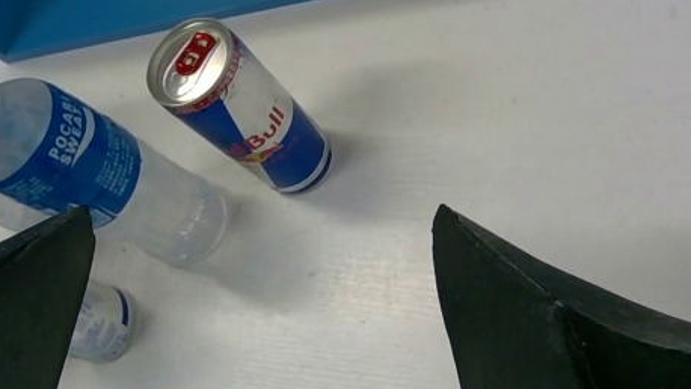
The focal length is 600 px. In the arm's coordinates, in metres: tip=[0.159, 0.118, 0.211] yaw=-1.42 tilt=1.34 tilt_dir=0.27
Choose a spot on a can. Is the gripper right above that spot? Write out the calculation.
Can: pixel (205, 79)
Where the gripper would land: (448, 335)
Gap right in the image ≈ -0.077 m
Gap up in the image ≈ 0.110 m
Image right, in the arm's axes = (cos(yaw), sin(yaw)) = (cos(-1.42), sin(-1.42)) = (0.150, -0.989)
Image up, in the arm's axes = (-sin(yaw), cos(yaw)) = (0.989, 0.150)
Move = gap right * image right + gap up * image up = -0.077 * (0.150, -0.989) + 0.110 * (0.989, 0.150) = (0.097, 0.093) m
Goal = tip + move = (0.159, 0.118) + (0.097, 0.093) = (0.256, 0.211) m
Length of the move = sqrt(0.097^2 + 0.093^2) = 0.134 m
Lined up (within 0.02 m)? 0.134 >= 0.02, so no
